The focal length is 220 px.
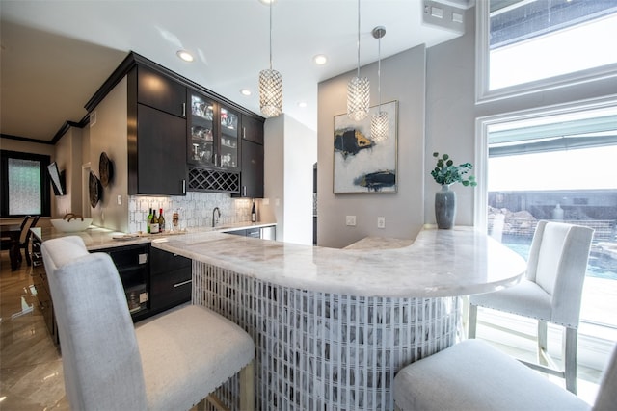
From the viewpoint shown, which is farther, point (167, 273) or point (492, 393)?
point (167, 273)

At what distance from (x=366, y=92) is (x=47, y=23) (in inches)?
109

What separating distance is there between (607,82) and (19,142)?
30.4 feet

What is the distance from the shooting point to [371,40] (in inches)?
83.0

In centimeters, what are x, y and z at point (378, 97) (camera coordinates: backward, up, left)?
(-242, 117, -76)

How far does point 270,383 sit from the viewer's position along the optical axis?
1036mm

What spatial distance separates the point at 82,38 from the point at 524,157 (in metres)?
4.20

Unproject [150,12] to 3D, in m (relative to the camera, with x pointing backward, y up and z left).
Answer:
(-1.79, 1.55, 1.26)

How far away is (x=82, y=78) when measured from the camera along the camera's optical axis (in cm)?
273

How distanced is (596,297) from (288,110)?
4.00m

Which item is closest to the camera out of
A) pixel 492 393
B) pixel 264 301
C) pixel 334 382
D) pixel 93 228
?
pixel 492 393

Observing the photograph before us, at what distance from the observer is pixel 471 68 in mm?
2068

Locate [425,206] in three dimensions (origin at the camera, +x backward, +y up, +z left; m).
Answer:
(-2.26, -0.01, -1.18)

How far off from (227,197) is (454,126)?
10.9 ft

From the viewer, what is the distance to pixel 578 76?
1.67 m

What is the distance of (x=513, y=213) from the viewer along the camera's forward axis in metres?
2.07

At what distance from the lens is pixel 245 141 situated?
149 inches

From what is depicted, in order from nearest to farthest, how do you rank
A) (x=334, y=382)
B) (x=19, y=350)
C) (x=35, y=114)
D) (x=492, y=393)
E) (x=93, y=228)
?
(x=492, y=393)
(x=334, y=382)
(x=19, y=350)
(x=93, y=228)
(x=35, y=114)

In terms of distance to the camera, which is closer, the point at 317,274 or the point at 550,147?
the point at 317,274

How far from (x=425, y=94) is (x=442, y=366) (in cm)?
236

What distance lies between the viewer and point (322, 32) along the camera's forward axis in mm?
1993

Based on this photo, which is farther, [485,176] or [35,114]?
[35,114]

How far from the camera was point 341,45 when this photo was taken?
7.10 ft
